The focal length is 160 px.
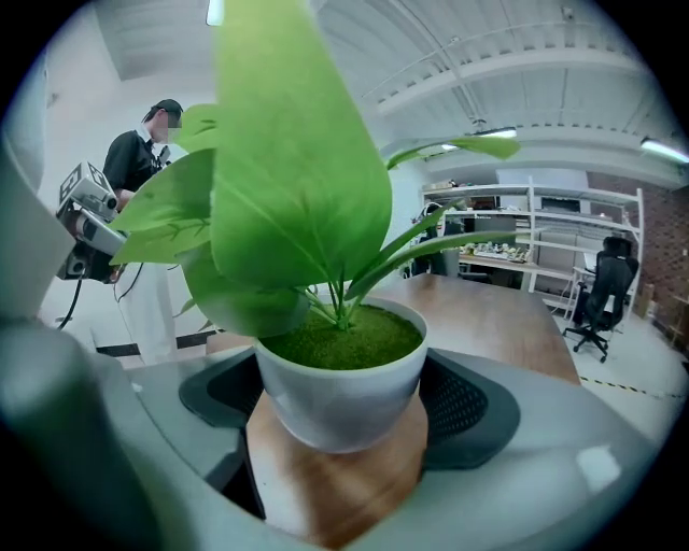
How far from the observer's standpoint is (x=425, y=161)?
2.957 metres

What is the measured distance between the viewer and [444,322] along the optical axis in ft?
1.109

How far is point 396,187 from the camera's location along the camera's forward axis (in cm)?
236.9

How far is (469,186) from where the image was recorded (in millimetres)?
2080

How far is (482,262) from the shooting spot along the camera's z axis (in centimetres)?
148.1

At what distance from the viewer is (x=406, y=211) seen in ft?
8.561

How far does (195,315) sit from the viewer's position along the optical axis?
1.119 meters

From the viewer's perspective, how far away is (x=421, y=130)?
2.119 m

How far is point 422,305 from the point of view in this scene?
1.459 ft

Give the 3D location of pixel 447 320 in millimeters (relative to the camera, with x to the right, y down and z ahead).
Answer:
(248, 112, 346)

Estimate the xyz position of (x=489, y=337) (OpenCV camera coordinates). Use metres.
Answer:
(0.298, 0.131, 0.256)
